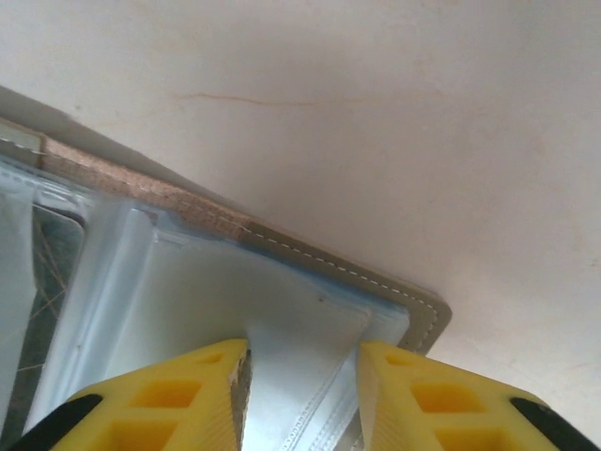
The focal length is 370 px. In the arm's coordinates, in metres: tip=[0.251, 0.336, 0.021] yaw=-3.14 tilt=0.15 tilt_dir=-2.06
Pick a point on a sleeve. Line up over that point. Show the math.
Sleeve: pixel (282, 305)
Going straight down, the gripper lands at: (303, 356)
Gap right in the picture ≈ -0.006 m
Gap up in the picture ≈ 0.014 m
Picture right, in the arm's axes = (cos(yaw), sin(yaw)) = (cos(-3.14), sin(-3.14)) = (-1.000, -0.002)
Picture up, in the arm's axes = (-sin(yaw), cos(yaw)) = (0.002, -1.000)
Move = gap right × picture right + gap up × picture up = -0.006 × (-1.000, -0.002) + 0.014 × (0.002, -1.000) = (0.006, -0.014) m
Goal = tip + move = (0.251, 0.336) + (0.006, -0.014) = (0.257, 0.322) m
Length of the move = √(0.006² + (-0.014)²) = 0.015 m
Lined up before moving (within 0.02 m)? 0.015 < 0.02, so yes
